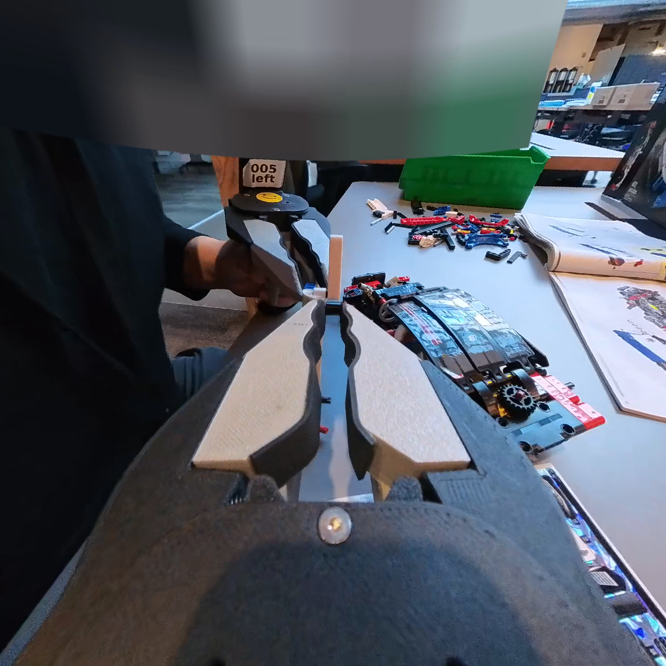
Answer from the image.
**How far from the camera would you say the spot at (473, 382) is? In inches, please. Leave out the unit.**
7.1

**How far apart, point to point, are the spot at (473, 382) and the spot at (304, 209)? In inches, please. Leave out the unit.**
8.3

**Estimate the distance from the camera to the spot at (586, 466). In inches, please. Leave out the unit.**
7.5

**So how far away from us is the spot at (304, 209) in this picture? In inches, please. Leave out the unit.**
10.5

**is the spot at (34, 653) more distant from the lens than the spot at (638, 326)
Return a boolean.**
false

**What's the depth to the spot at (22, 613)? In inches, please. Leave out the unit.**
5.9

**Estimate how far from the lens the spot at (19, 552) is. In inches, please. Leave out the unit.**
6.1

